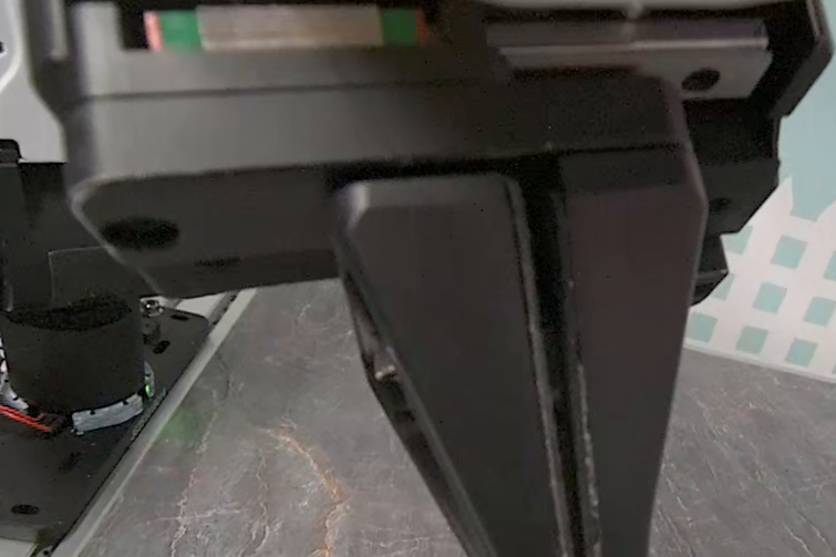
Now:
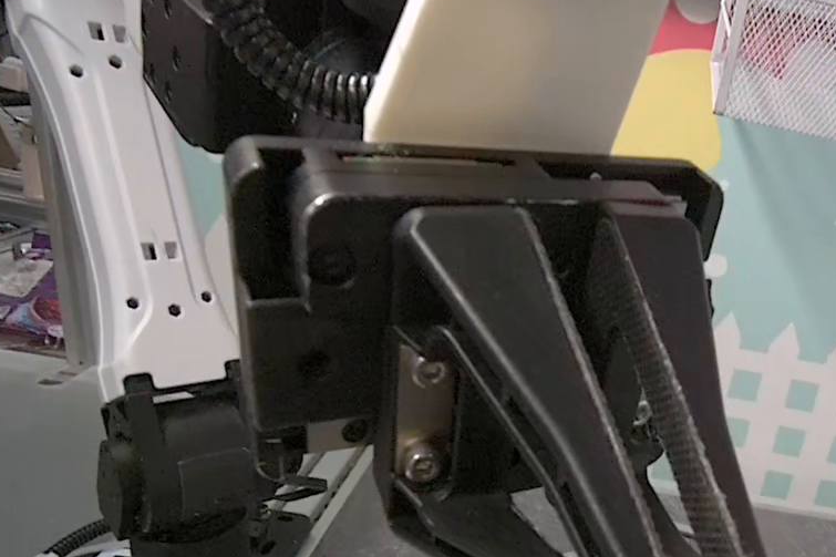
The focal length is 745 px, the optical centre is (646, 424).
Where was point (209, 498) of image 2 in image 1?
[88, 290]
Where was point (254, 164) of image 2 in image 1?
moved
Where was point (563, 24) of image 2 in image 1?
out of view
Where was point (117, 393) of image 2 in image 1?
out of view
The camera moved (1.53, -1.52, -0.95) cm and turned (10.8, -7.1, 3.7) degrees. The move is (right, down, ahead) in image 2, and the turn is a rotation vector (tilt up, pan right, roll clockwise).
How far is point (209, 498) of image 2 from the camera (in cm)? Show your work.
In image 1: (88, 290)
Lens distortion: small, but non-square pixels can throw off triangulation
Depth by eye ~ 39.5 cm
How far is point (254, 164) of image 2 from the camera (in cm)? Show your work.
In image 1: it moved, so can't triangulate
Depth by eye ~ 12.3 cm
